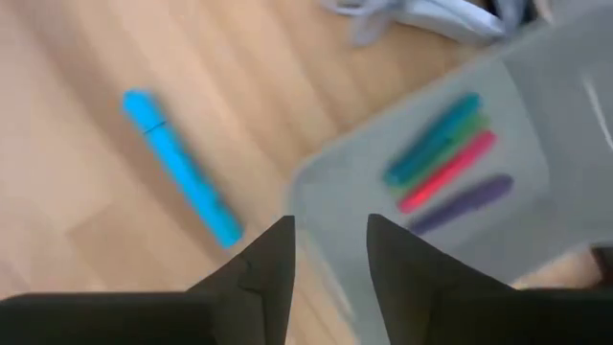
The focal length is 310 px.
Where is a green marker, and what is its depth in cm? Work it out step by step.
Pixel: (477, 124)
Endpoints: (393, 194), (485, 117)
Apparent size = √((485 - 393)² + (194 - 117)²) = 120 px
Physical size ≈ 8.9 cm
Depth = focal length · physical size / apparent size = 310 · 8.9 / 120 = 23.0 cm
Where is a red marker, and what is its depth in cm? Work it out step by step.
Pixel: (466, 157)
Endpoints: (402, 212), (494, 133)
Apparent size = √((494 - 402)² + (212 - 133)²) = 121 px
Physical size ≈ 9.1 cm
Depth = focal length · physical size / apparent size = 310 · 9.1 / 121 = 23.3 cm
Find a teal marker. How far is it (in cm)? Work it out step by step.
Pixel: (141, 108)
Endpoints: (130, 90), (233, 244)
Apparent size = √((233 - 130)² + (244 - 90)²) = 185 px
Physical size ≈ 12.3 cm
Depth = focal length · physical size / apparent size = 310 · 12.3 / 185 = 20.6 cm
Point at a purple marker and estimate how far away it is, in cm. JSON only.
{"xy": [492, 188], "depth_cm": 24.0}
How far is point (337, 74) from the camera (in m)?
0.221
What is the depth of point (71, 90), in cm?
20.9
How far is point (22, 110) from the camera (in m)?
0.209
